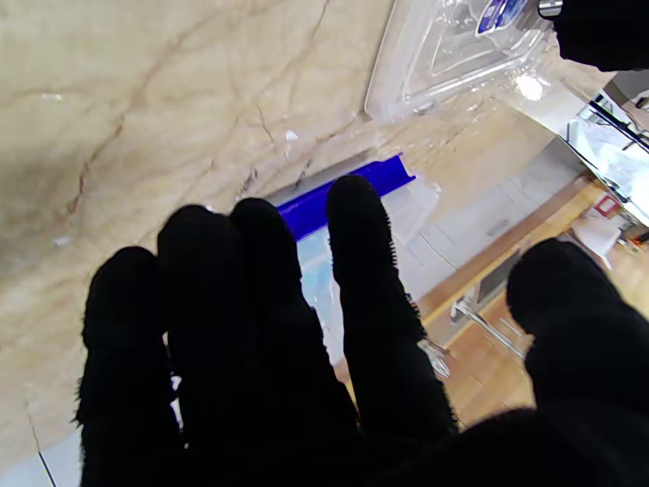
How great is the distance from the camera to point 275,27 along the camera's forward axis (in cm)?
17.2

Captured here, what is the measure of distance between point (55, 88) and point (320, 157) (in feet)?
0.585

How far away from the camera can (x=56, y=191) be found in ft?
0.546

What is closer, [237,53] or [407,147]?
[237,53]

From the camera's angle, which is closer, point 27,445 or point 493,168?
point 27,445

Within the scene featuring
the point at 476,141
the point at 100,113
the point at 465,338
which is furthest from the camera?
the point at 465,338

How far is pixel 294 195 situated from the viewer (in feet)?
0.990

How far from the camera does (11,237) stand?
0.556 ft

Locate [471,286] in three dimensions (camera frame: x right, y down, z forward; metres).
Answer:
(0.300, 0.088, 0.768)

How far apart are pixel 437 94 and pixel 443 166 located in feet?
0.552

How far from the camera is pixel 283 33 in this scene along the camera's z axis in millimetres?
177

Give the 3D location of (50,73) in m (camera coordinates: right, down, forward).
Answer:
(-0.099, -0.062, 0.128)

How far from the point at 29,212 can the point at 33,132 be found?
4.5cm

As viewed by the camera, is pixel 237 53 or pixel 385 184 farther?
pixel 385 184

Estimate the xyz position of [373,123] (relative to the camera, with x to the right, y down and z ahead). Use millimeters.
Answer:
(38, -94, 290)

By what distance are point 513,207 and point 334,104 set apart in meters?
0.832

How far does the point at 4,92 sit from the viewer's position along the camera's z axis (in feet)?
0.406

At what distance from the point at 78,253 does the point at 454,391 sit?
61.0cm

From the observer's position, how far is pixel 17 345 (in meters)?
0.234

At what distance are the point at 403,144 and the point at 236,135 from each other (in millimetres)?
192

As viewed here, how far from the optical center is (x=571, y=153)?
1034 mm

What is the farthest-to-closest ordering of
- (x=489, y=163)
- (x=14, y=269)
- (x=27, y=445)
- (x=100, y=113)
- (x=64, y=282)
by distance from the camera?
(x=489, y=163), (x=27, y=445), (x=64, y=282), (x=14, y=269), (x=100, y=113)

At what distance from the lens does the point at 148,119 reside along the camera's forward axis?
16.7 centimetres
